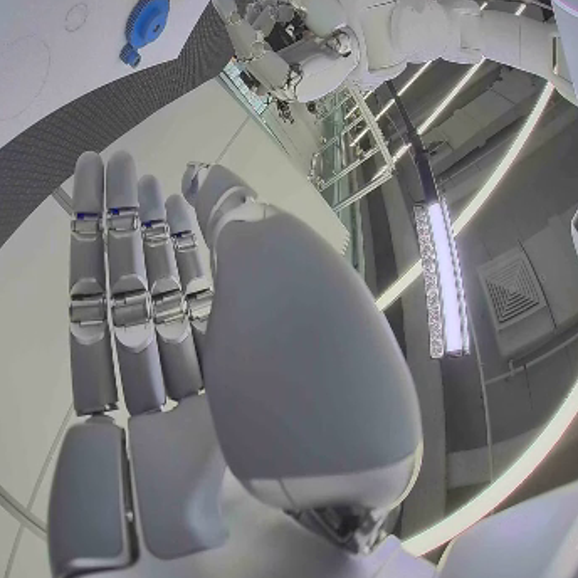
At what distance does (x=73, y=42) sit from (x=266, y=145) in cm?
103.2

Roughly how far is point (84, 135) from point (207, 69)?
45.0cm

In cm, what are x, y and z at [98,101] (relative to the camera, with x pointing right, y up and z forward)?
(-24.1, 19.2, 17.8)

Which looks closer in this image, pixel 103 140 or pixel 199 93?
pixel 103 140

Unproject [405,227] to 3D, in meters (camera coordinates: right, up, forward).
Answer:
(1.195, 0.456, 2.126)

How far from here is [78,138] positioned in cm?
18.7

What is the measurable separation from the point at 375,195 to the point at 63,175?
2.693 metres

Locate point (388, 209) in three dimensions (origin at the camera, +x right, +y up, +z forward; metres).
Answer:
(1.099, 0.651, 2.287)

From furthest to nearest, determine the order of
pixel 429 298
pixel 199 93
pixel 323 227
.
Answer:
pixel 323 227 > pixel 199 93 > pixel 429 298

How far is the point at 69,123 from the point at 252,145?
36.82 inches

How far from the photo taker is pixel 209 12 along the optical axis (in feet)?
0.817

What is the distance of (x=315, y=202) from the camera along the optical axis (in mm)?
1210

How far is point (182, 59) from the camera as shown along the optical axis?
31.2cm

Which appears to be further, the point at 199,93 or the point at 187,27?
the point at 199,93

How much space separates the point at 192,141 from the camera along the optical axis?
2.690 feet

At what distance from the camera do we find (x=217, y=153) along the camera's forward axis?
0.893 metres

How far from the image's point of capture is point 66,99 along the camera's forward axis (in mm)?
121

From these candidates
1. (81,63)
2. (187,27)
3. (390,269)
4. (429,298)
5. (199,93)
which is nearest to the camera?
(81,63)

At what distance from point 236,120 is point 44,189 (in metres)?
0.938

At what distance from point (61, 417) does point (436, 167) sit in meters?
3.571

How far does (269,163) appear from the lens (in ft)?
3.439

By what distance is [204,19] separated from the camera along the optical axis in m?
0.254

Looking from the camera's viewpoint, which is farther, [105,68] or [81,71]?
[105,68]
